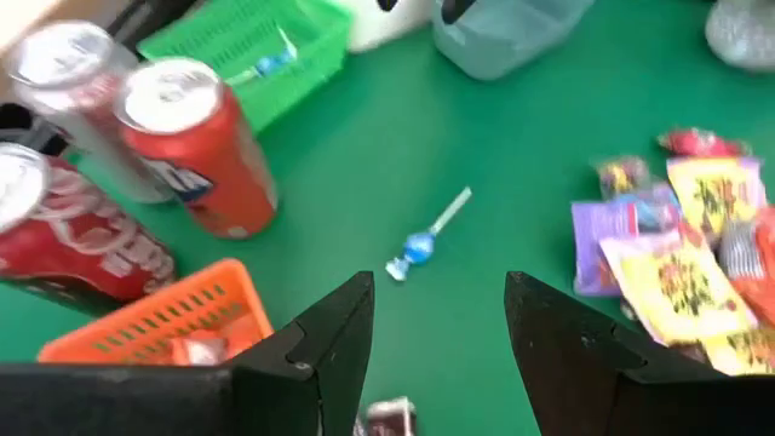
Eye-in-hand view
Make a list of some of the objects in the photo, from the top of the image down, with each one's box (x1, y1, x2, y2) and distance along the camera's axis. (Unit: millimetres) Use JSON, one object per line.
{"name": "green plastic basket", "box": [138, 0, 352, 133], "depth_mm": 379}
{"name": "translucent plastic container", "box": [432, 0, 593, 80], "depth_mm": 342}
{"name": "silver soda can", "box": [6, 21, 172, 203], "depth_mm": 220}
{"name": "red soda can", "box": [116, 58, 277, 239], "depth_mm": 205}
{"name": "red wrapped candy", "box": [658, 127, 748, 157], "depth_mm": 330}
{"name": "red soda can", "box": [0, 143, 174, 311], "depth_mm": 190}
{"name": "yellow snack packet", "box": [667, 157, 767, 241], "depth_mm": 313}
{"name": "blue lollipop", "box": [385, 187, 472, 281], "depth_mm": 286}
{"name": "purple snack packet", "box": [572, 202, 638, 297], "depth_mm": 283}
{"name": "yellow snack packet", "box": [601, 230, 757, 345], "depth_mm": 259}
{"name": "orange plastic basket", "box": [38, 259, 274, 365], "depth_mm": 247}
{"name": "yellow snack packet", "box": [700, 327, 775, 375], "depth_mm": 253}

